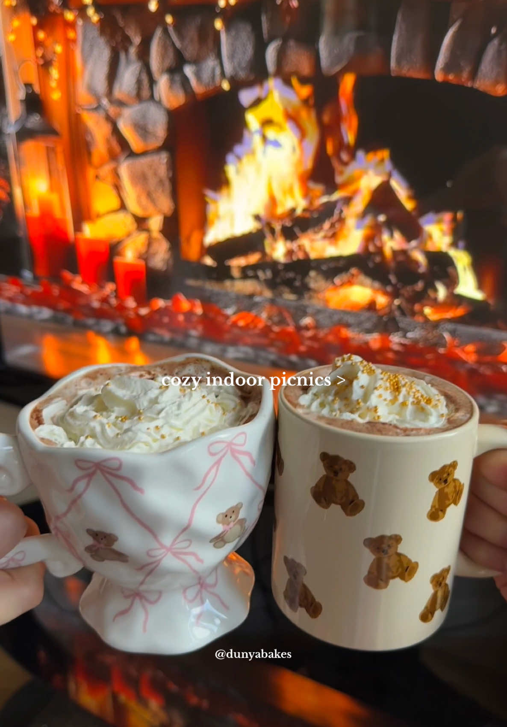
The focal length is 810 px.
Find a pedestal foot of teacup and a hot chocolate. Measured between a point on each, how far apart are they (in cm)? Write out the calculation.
Pedestal foot of teacup: pixel (169, 610), depth: about 33.1 cm
Hot chocolate: pixel (143, 407), depth: about 31.4 cm
Offset across the image: about 8.4 cm
Depth offset = 33.1 - 31.4 = 1.7 cm
Total distance = sqrt(offset across the image^2 + depth offset^2) = sqrt(8.4^2 + 1.7^2) = 8.6 cm
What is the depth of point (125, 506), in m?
0.292
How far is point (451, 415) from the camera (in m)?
0.313
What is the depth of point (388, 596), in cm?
31.5
